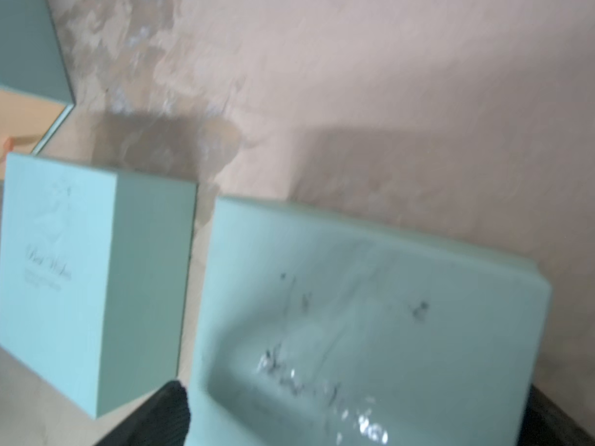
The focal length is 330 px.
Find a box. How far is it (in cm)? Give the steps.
Pixel: (97, 230)
Edges: (77, 404), (102, 169)
Size in pixels = √((102 - 77)² + (404 - 169)²) = 236 px
Actual size ≈ 9.2 cm
Depth = focal length × actual size / size in pixels = 330 × 9.2 / 236 = 12.9 cm
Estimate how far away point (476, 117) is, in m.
0.10
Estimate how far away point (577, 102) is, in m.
0.09
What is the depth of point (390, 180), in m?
0.12
